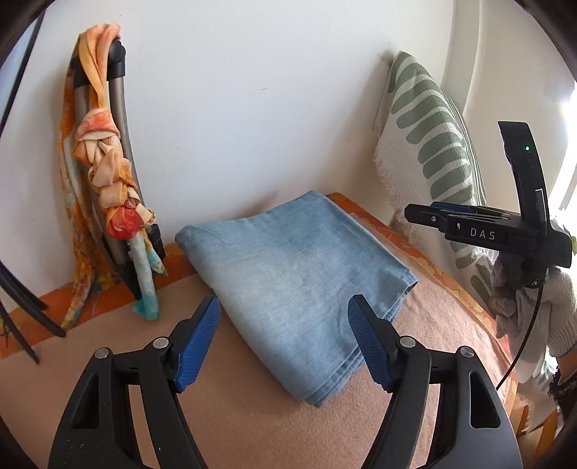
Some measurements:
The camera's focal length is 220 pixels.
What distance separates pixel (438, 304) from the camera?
31 centimetres.
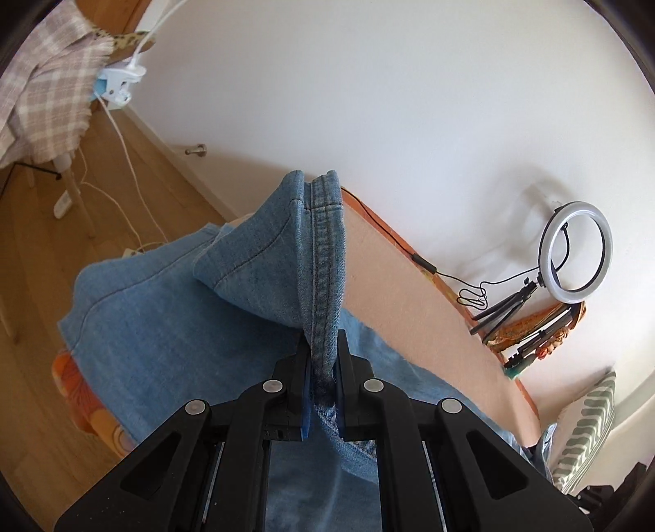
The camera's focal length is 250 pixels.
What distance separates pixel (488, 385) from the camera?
42 centimetres.
